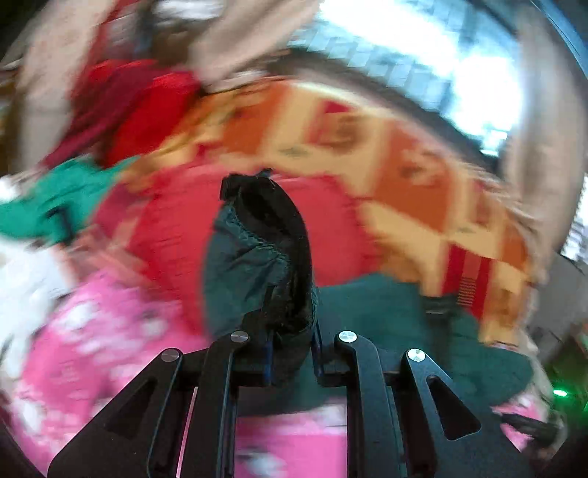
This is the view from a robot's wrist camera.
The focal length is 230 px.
The spot at pixel (324,326) appears at a camera distance of 9.0 centimeters.
Measured point to point, the spot at pixel (166,277) and the spot at pixel (451,197) are 69.4 centimeters apart.
The spot at pixel (360,363) is at a depth of 6.5 centimeters.
The camera is separated from the spot at pixel (273,81) by 50.3 centimeters.
The camera sees the spot at pixel (166,277) at a depth of 25.9 centimeters.
From where the picture was taken, the spot at pixel (416,139) is about 52.4 centimeters away.
The spot at pixel (273,81) and the spot at pixel (416,139) are 42.9 centimeters apart.
The range from the camera to the spot at pixel (346,98) is 52.0 centimeters.
